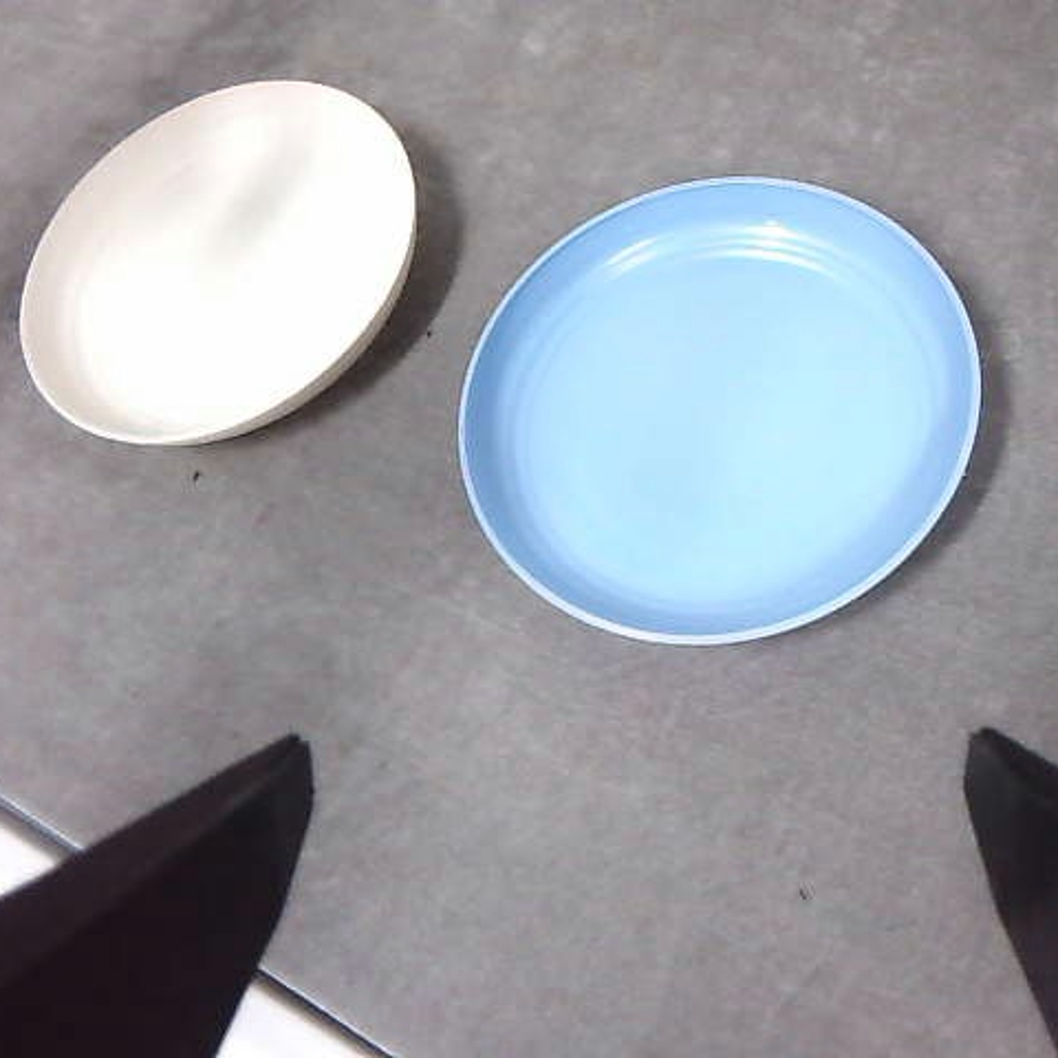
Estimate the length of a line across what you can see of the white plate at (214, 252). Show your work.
Physical span ≈ 20.1 cm
Edge pixels: (43, 394), (400, 139)
Span in the image = √((400 − 43)² + (394 − 139)²) = 439 px
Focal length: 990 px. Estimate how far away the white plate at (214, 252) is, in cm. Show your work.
Depth = focal length × physical span ÷ span in the image = 990 × 20.1 ÷ 439 = 45.3 cm
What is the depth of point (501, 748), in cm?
37.1
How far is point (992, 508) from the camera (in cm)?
36.6
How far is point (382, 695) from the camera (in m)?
0.390
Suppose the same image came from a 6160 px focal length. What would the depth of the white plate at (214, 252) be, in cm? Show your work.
Depth = focal length × physical span ÷ span in the image = 6160 × 20.1 ÷ 439 = 282.0 cm
